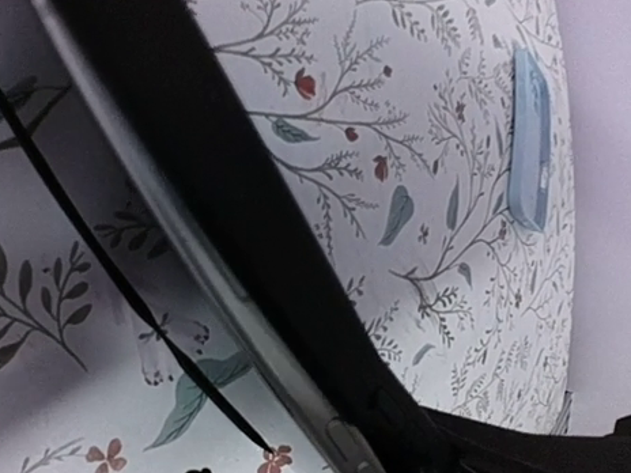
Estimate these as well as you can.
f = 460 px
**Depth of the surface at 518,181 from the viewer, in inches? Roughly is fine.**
About 13 in from the camera.

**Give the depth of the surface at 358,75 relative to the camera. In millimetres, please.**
189 mm.

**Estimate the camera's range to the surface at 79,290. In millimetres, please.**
106 mm from the camera.

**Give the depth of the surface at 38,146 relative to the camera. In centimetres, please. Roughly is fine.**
10 cm or so.

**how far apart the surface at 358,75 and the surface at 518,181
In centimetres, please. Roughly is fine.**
Estimated: 20 cm.

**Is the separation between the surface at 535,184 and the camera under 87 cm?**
yes

